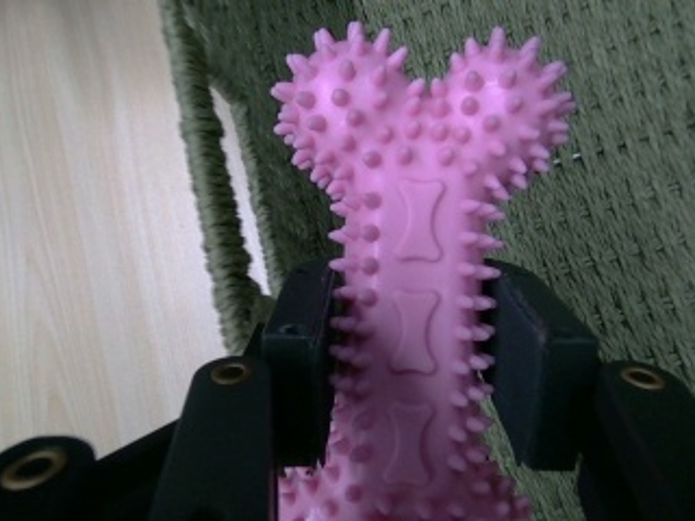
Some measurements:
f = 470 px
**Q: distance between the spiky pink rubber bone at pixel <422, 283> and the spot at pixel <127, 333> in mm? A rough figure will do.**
Approx. 240 millimetres

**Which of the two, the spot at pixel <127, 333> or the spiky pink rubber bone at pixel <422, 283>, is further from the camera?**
The spot at pixel <127, 333>

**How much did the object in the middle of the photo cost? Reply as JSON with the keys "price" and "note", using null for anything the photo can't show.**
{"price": null, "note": "The photo can't show what it cost."}

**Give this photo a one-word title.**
Bone

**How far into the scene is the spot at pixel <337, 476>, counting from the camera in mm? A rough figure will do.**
Approx. 77 millimetres

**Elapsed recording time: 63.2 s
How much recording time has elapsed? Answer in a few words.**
63.2 seconds

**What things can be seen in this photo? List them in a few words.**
Spiky pink bone, black gripper, green woven item, pale wood-look surface

